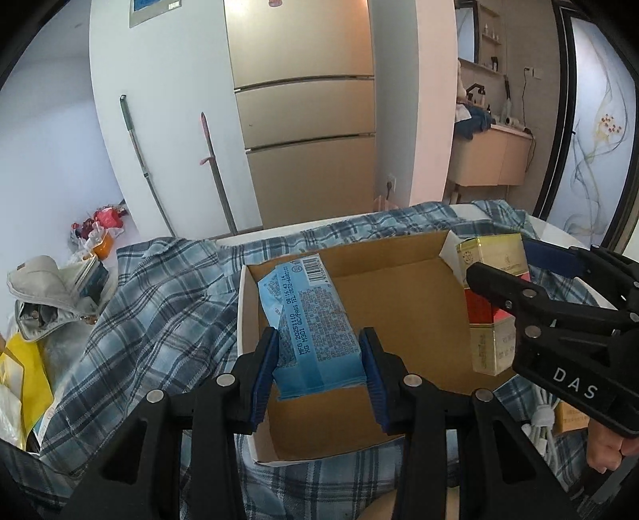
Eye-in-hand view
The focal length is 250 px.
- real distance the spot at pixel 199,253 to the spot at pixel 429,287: 29.4 centimetres
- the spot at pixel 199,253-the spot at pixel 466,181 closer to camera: the spot at pixel 199,253
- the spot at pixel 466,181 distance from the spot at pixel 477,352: 144.3 centimetres
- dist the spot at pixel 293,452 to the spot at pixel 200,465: 13.1 centimetres
